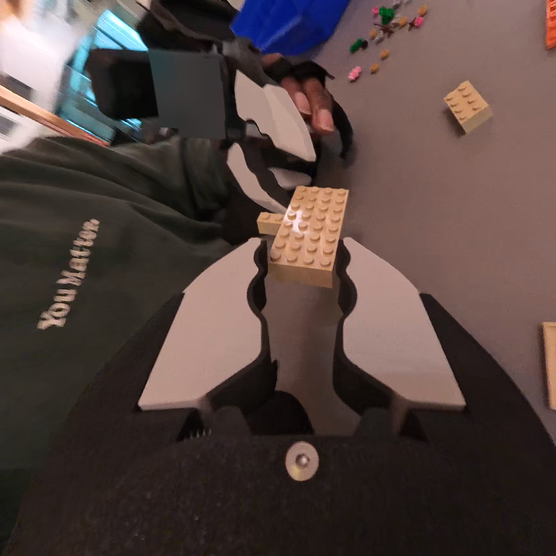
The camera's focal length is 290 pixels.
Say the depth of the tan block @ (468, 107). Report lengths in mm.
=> The tan block @ (468, 107) lies at roughly 160 mm from the camera.
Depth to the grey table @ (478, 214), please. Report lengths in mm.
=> The camera sees the grey table @ (478, 214) at a depth of 146 mm.
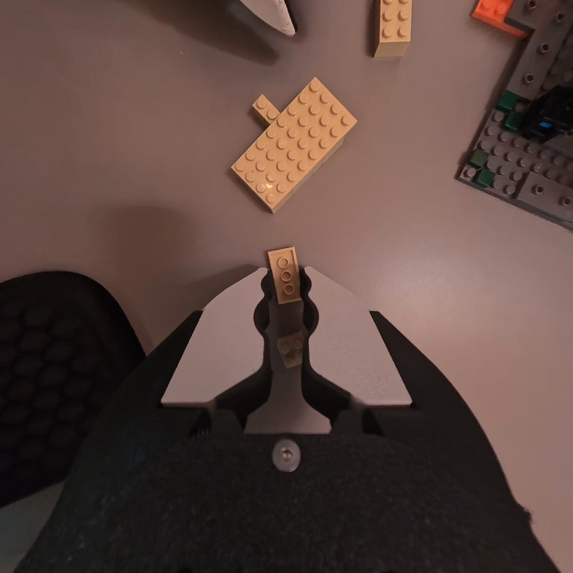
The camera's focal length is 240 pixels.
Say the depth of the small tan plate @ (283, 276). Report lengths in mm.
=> The small tan plate @ (283, 276) lies at roughly 145 mm from the camera.
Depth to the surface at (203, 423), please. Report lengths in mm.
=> The camera sees the surface at (203, 423) at a depth of 62 mm.
